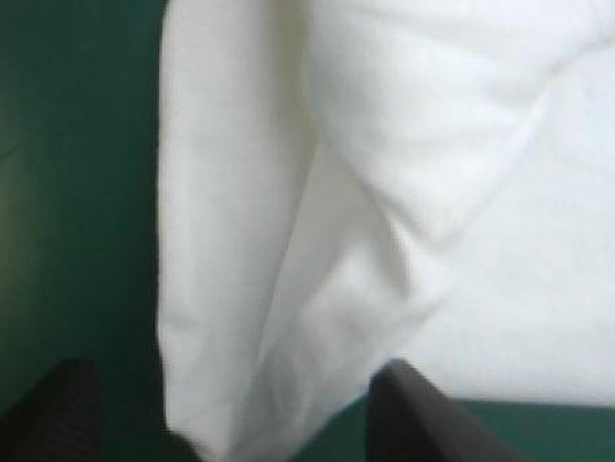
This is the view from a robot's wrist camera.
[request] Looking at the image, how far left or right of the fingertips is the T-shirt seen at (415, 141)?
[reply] The sideways correction needed to align the end effector with the T-shirt seen at (415, 141) is 24 millimeters to the right.
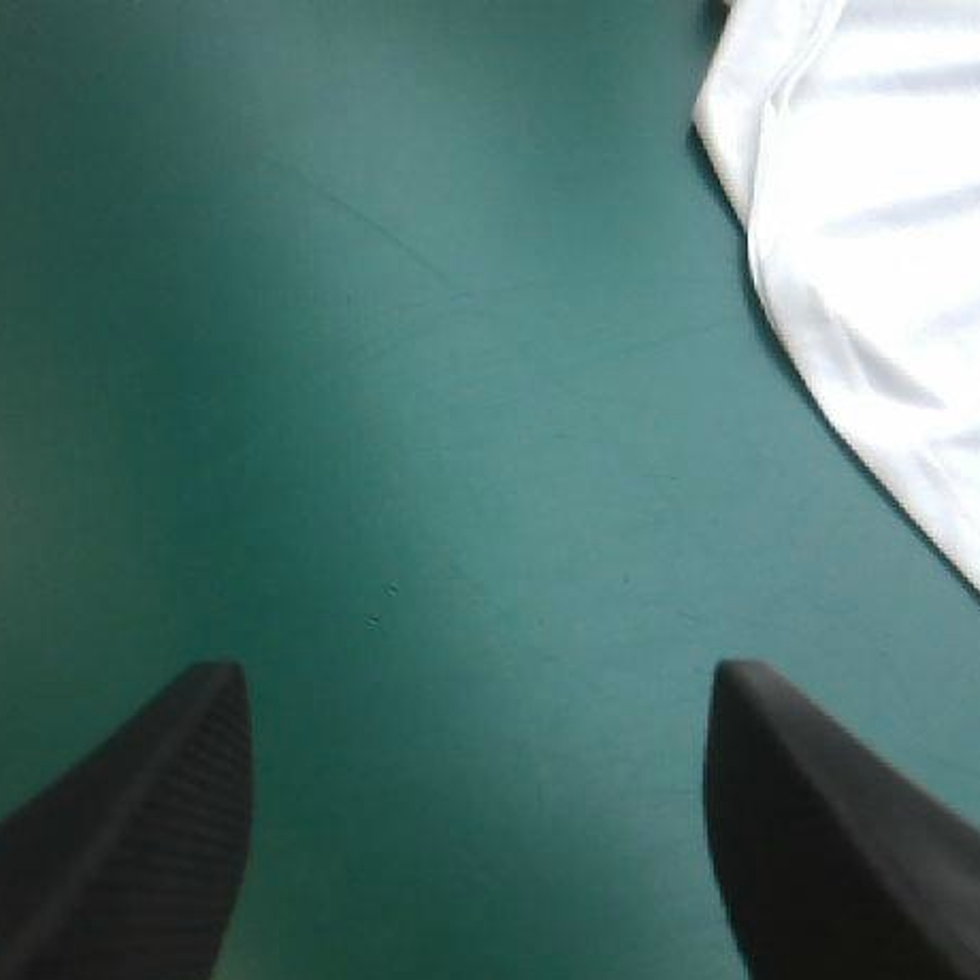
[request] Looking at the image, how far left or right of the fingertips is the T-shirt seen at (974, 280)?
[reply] The sideways correction needed to align the end effector with the T-shirt seen at (974, 280) is 200 millimeters to the right.
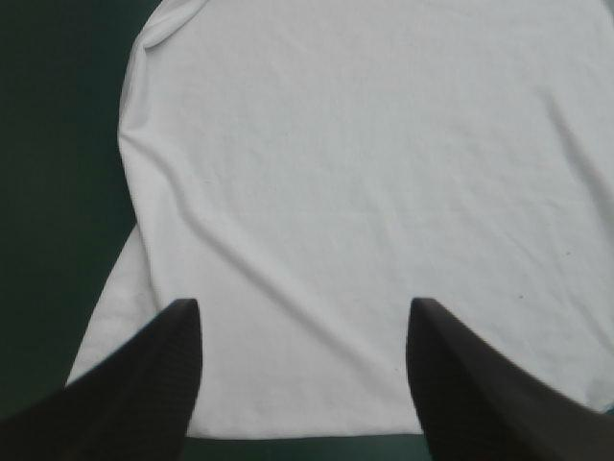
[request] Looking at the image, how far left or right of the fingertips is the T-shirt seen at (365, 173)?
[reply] The sideways correction needed to align the end effector with the T-shirt seen at (365, 173) is 50 millimeters to the right.
